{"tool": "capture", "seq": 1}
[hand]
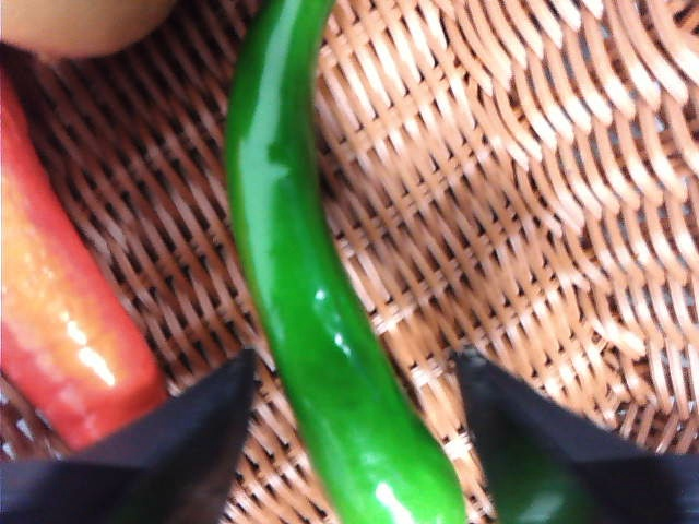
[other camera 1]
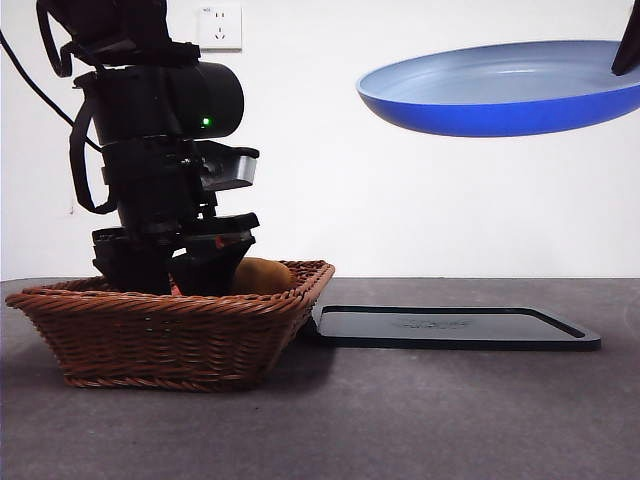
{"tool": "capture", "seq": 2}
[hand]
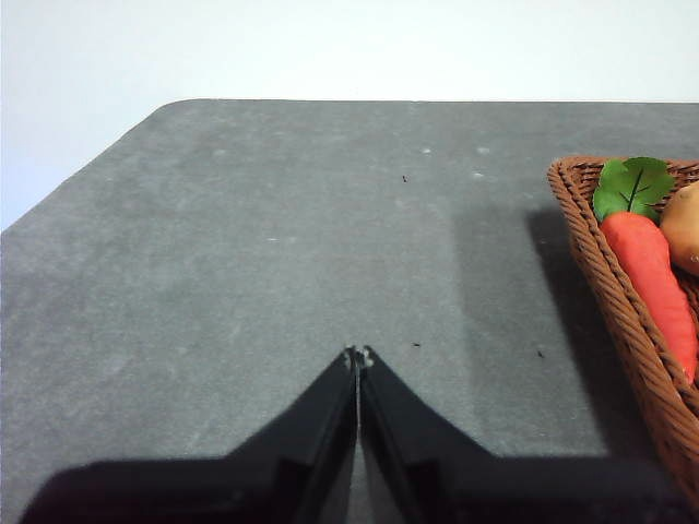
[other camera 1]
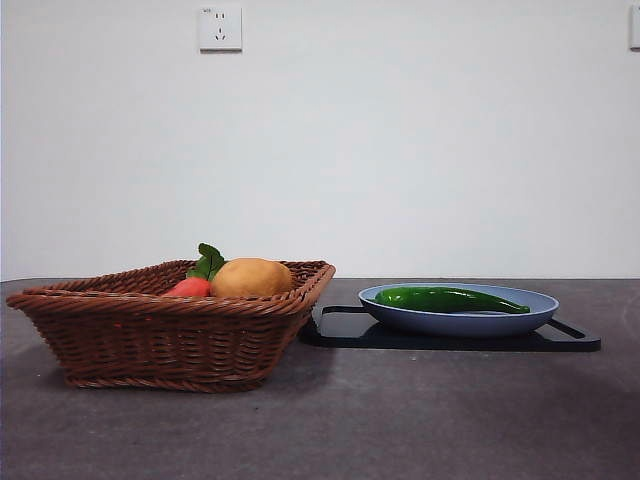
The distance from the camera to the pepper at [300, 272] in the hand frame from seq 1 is 4.3 inches.
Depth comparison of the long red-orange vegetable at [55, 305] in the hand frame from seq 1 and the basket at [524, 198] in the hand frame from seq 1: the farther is the basket.
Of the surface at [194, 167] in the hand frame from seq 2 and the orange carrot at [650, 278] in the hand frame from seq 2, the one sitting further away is the surface at [194, 167] in the hand frame from seq 2.
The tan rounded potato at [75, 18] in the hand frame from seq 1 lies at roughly 3.5 inches from the camera.
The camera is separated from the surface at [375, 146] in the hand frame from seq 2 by 22.5 inches.
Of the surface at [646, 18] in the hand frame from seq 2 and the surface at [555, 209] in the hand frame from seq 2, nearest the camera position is the surface at [555, 209] in the hand frame from seq 2.
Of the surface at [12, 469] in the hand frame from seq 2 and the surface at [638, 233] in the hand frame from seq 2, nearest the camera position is the surface at [12, 469] in the hand frame from seq 2.
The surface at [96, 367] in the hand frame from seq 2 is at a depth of 11.2 inches.
